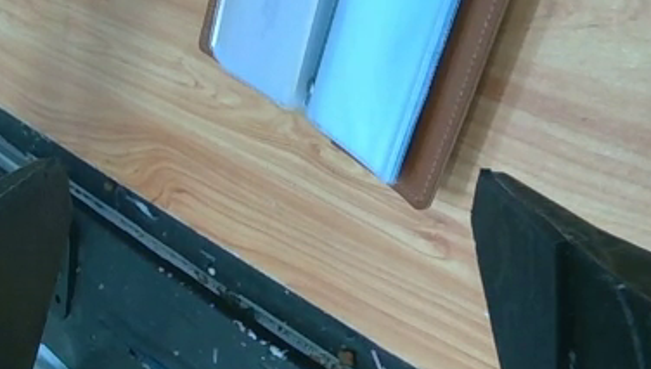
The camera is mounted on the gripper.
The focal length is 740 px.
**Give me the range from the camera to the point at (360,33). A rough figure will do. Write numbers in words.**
twenty-nine centimetres

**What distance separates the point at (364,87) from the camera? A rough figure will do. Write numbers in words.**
thirty centimetres

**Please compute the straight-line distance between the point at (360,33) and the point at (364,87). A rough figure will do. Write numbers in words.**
two centimetres

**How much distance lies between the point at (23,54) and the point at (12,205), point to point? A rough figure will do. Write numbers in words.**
forty-three centimetres

